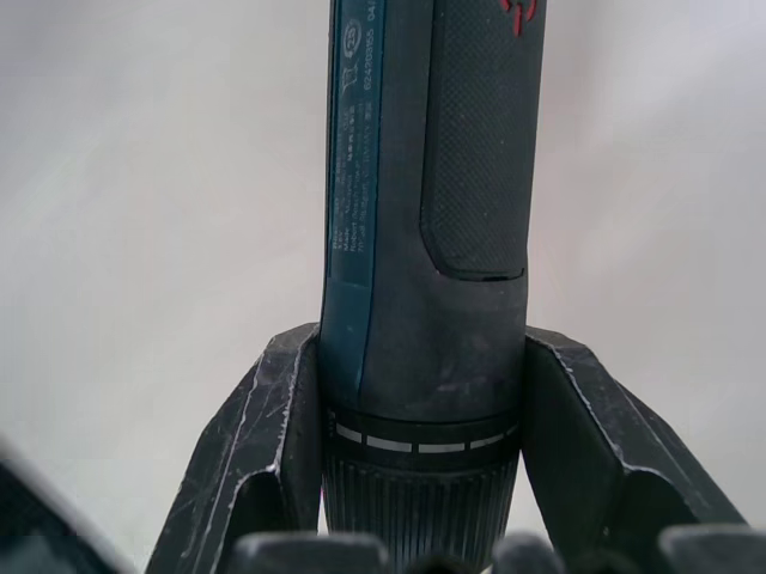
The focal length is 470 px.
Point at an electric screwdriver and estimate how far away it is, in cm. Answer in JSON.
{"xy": [435, 86], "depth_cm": 6.6}
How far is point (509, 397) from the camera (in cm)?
7.8
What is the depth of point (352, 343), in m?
0.075
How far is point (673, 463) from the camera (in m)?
0.058
